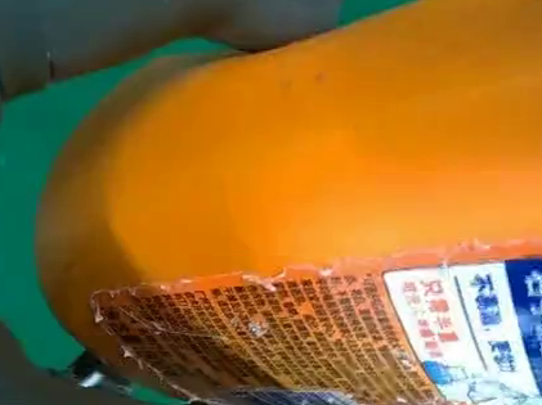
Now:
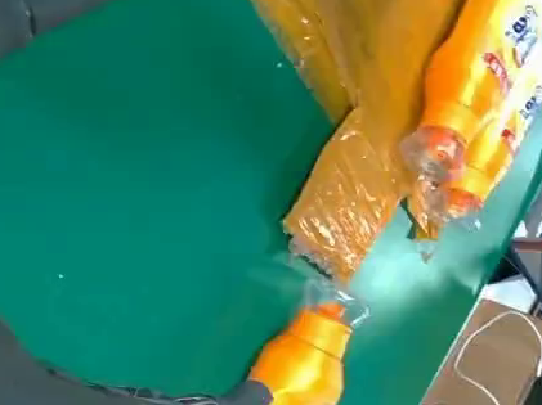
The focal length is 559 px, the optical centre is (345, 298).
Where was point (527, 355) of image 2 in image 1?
out of view
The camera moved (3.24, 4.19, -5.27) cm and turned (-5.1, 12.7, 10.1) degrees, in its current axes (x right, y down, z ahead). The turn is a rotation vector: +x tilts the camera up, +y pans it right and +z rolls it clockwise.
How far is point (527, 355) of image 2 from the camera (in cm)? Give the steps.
In image 1: out of view, so can't triangulate
Depth ≈ 82.0 cm
